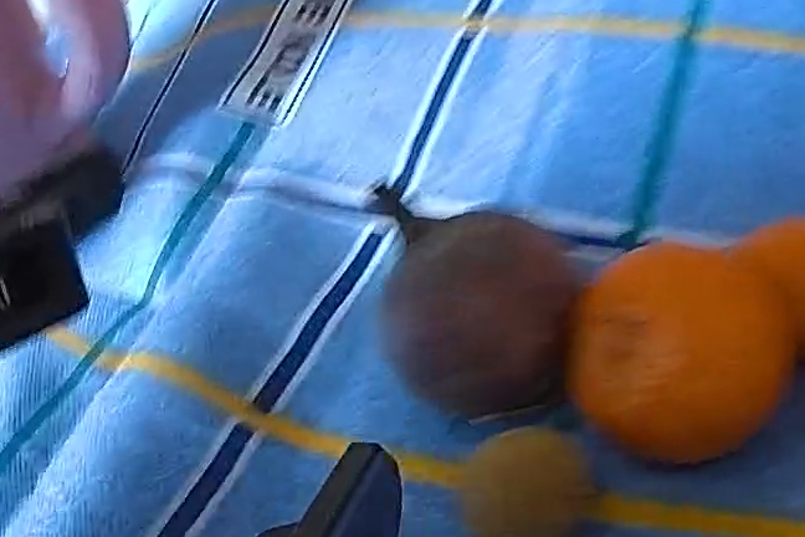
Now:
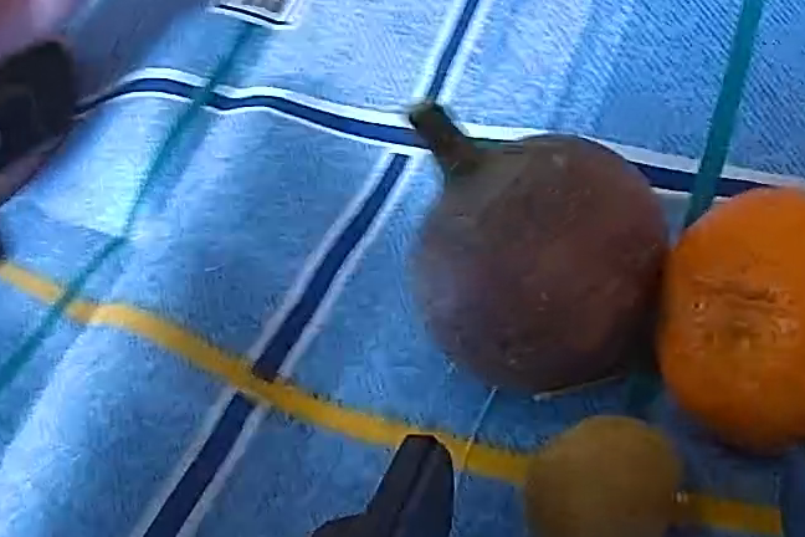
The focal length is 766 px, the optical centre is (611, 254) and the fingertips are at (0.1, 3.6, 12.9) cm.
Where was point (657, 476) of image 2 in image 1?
[567, 479]
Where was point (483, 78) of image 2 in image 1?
[448, 161]
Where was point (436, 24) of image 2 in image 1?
[410, 115]
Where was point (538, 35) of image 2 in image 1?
[495, 122]
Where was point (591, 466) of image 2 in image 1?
[510, 471]
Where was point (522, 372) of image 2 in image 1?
[460, 399]
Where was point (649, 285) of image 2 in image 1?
[563, 326]
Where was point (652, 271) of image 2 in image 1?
[565, 314]
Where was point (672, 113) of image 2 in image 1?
[605, 184]
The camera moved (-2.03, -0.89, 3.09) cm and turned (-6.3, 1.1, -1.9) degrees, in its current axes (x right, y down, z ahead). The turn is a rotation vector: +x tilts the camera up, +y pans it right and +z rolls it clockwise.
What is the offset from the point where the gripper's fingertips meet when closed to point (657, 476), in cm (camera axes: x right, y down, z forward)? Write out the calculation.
Match in image 1: (567, 479)
Lens distortion: small
Corrected for the turn = (567, 479) rotated by (6.3, -1.1, 1.9) degrees = (548, 389)
Shift in x = 548 - 657 = -109 px
Pixels from centre = 548 - 611 = -63 px
Depth = (focal length * move right - pixels from centre * move ahead) / shift = (766 * (-2.03) - (-63) * 3.09) / (-109) = (-1554.98 - (-194.67)) / (-109) = -1360.31 / (-109) = 12.5 cm
Right of the camera = (x - centre x) * depth / focal length = (657 - 611) * 12.5 / 766 = 0.8 cm
Down from the camera = (y - centre y) * depth / focal length = (476 - 254) * 12.5 / 766 = 3.6 cm
Offset = (right, down, depth) - fingertips = (0.8, 3.6, 12.5) - (0.1, 3.6, 12.9) = (0.7, 0.0, -0.4) cm
Between the fingers? yes
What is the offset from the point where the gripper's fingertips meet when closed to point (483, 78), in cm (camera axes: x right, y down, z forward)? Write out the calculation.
Match in image 1: (448, 161)
Lens distortion: small
Corrected for the turn = (448, 161) rotated by (6.3, -1.1, 1.9) degrees = (434, 68)
Shift in x = 434 - 483 = -49 px
Pixels from centre = 434 - 611 = -177 px
Depth = (focal length * move right - pixels from centre * move ahead) / shift = (766 * (-2.03) - (-177) * 3.09) / (-49) = (-1554.98 - (-546.93)) / (-49) = -1008.05 / (-49) = 20.6 cm
Right of the camera = (x - centre x) * depth / focal length = (483 - 611) * 20.6 / 766 = -3.4 cm
Down from the camera = (y - centre y) * depth / focal length = (78 - 254) * 20.6 / 766 = -4.7 cm
Offset = (right, down, depth) - fingertips = (-3.4, -4.7, 20.6) - (0.1, 3.6, 12.9) = (-3.5, -8.3, 7.7) cm
Between the fingers? no
